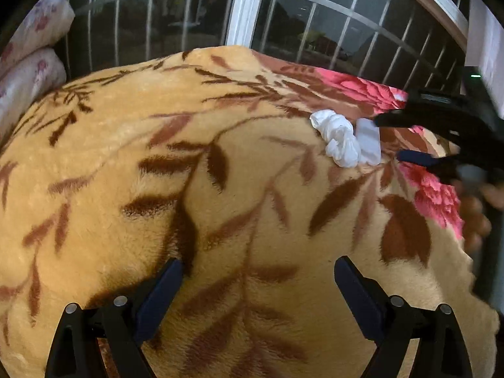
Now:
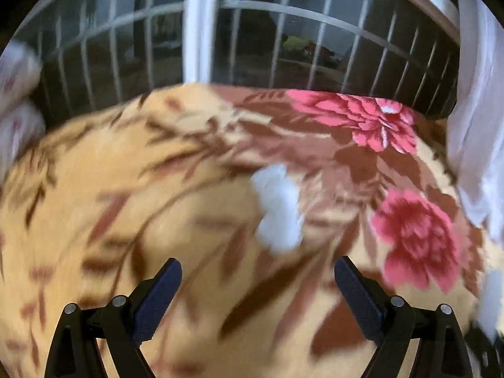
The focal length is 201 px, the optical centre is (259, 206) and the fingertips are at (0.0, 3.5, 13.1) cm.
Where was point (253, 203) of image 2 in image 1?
[315, 133]
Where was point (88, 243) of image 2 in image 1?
[149, 146]
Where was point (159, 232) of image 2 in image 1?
[236, 142]
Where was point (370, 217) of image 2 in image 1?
[398, 165]
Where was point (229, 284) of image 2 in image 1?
[311, 185]
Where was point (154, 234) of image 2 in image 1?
[232, 143]
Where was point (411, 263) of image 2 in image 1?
[432, 205]
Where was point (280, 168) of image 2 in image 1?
[333, 112]
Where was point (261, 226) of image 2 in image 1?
[327, 149]
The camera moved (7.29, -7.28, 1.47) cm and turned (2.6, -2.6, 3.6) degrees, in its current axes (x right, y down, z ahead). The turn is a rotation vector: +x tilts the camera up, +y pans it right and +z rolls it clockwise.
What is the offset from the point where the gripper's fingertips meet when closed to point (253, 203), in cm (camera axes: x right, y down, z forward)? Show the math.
In image 1: (315, 133)
Lens distortion: small
With the camera's turn undone = (315, 133) rotated by (-2.6, 2.6, -3.6) degrees = (320, 139)
Parallax in x = 320 - 253 = 67 px
Pixels from centre = 320 - 259 = 61 px
Depth = (focal length * move right - pixels from centre * move ahead) / parallax = (201 * 7.29 - 61 * 1.47) / 67 = (1465.29 - 89.67) / 67 = 1375.62 / 67 = 20.5 cm
Right of the camera = (x - centre x) * depth / focal length = (253 - 259) * 20.5 / 201 = -0.6 cm
Down from the camera = (y - centre y) * depth / focal length = (203 - 206) * 20.5 / 201 = -0.3 cm
From the fingertips = (right, down, depth) - fingertips = (-0.6, -0.3, 20.5) - (0.0, 3.5, 13.1) = (-0.6, -3.8, 7.4) cm
Would closing now pinch that exact spot? no
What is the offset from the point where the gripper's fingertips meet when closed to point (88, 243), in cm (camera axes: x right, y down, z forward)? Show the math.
In image 1: (149, 146)
Lens distortion: too large to triangulate
Estimated depth ≈ 13.8 cm
Right of the camera ≈ -16.3 cm
Down from the camera ≈ 3.6 cm
From the fingertips = (right, down, depth) - fingertips = (-16.3, 3.6, 13.8) - (0.0, 3.5, 13.1) = (-16.3, 0.1, 0.7) cm
Would closing now pinch that exact spot? no
